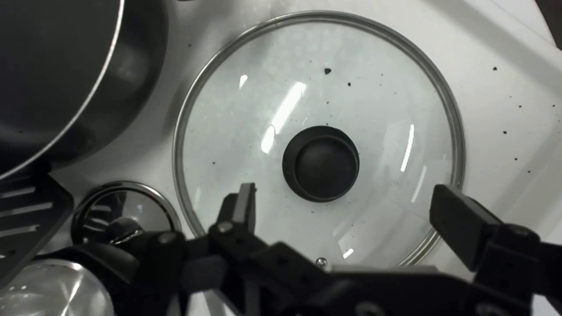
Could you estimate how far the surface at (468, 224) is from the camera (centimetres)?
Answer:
Approximately 13.1 centimetres.
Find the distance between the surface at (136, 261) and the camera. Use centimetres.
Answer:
About 26.9 centimetres from the camera.
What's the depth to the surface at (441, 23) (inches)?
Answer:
That's 10.6 inches.
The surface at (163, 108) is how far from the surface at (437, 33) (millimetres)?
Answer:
They're about 242 millimetres apart.
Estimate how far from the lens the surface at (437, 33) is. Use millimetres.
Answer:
Approximately 269 millimetres.
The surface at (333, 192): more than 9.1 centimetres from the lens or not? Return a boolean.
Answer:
true
